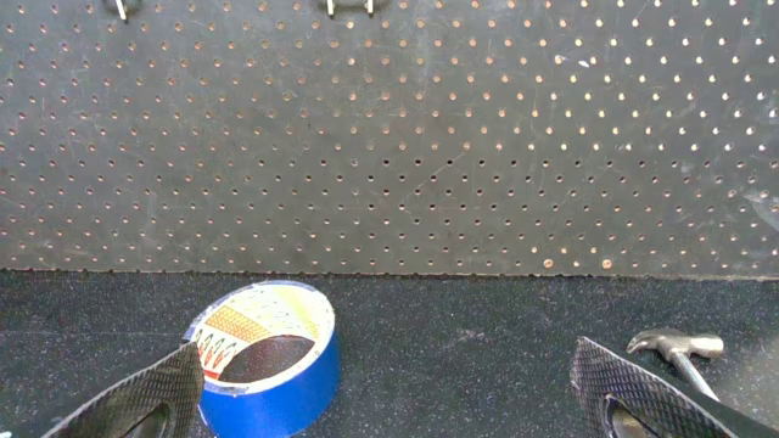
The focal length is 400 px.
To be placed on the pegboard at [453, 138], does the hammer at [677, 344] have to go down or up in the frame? Up
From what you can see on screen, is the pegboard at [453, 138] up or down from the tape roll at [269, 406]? Up
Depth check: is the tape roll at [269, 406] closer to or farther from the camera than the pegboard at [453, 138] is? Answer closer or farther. Closer
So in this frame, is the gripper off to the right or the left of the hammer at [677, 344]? Left
